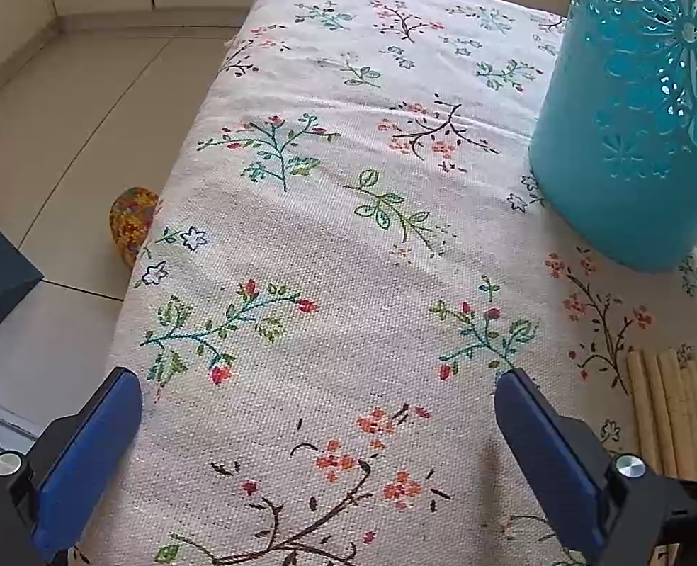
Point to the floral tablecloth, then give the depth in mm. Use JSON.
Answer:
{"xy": [321, 229], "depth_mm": 151}

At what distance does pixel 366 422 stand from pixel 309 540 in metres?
0.04

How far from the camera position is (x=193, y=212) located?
0.15m

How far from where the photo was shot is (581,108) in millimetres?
139

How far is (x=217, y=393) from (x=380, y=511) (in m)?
0.06

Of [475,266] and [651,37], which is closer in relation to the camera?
[651,37]

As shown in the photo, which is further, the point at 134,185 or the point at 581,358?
the point at 134,185

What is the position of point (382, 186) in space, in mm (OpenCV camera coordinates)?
(14, -37, 166)

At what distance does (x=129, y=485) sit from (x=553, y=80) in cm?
21.3

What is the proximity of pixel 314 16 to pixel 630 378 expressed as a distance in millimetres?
258

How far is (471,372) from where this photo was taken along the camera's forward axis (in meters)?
0.13

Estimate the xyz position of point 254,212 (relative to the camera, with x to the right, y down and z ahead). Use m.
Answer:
(-0.033, -0.025, 0.151)

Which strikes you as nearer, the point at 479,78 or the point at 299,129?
the point at 299,129

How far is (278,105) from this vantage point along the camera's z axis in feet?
0.60

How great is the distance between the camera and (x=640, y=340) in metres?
0.14

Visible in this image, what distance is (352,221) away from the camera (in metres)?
0.15

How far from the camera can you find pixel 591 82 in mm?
129

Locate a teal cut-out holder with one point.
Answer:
(696, 74)

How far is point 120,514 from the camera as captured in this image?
0.301 feet
